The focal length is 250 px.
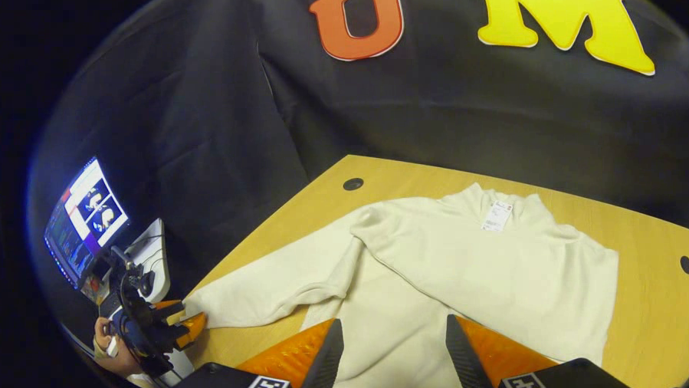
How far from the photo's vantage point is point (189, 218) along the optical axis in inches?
37.67

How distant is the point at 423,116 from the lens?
1.828ft

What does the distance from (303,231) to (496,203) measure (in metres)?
0.414

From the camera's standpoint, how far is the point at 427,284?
31.5 cm

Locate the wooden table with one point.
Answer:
(654, 304)

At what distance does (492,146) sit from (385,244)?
13.88 inches

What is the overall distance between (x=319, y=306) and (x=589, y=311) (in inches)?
15.42

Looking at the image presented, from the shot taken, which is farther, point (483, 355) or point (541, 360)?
point (483, 355)

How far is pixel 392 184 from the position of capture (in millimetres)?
606

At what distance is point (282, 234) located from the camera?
55.9 cm

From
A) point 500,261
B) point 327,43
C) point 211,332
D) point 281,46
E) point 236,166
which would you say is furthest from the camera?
point 236,166

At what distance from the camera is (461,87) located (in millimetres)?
445

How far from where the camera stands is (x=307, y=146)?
3.123 ft

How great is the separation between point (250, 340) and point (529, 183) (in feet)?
2.224

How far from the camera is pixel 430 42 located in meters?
0.420

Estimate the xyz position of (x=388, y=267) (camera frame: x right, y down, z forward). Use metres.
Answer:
(0.066, 0.132, 0.368)

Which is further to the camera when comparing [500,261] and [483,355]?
[500,261]

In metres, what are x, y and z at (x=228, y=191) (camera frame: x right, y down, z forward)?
(-0.454, -0.022, 0.891)
